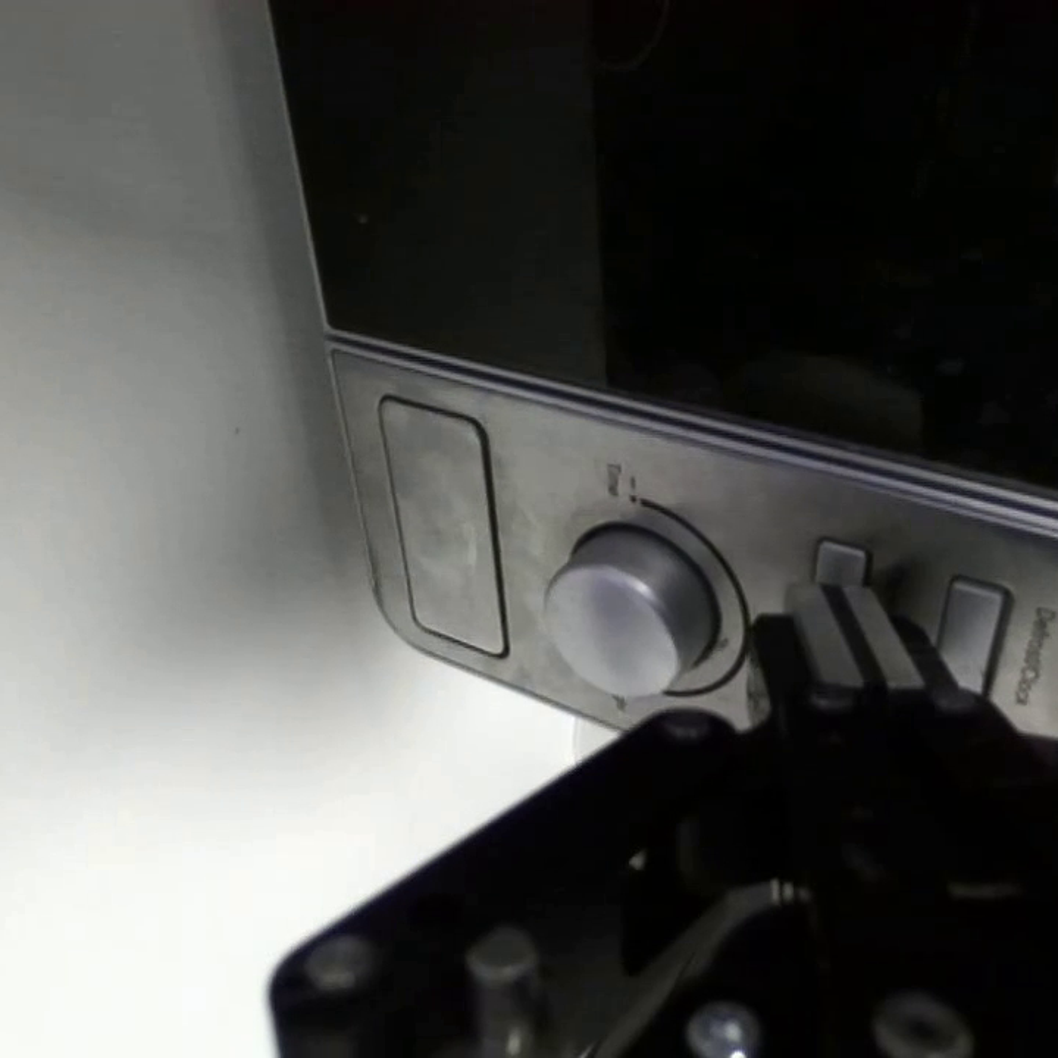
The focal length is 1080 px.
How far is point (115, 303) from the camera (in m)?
0.18
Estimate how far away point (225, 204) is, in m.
0.19
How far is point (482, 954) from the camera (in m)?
0.09
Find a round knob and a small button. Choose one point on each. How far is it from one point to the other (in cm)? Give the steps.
Round knob: pixel (629, 604), depth: about 18.4 cm
Small button: pixel (976, 600), depth: about 15.7 cm
Offset in the image plane: about 5.1 cm
Depth offset = 18.4 - 15.7 = 2.7 cm
Total distance = sqrt(offset in the image plane^2 + depth offset^2) = sqrt(5.1^2 + 2.7^2) = 5.8 cm
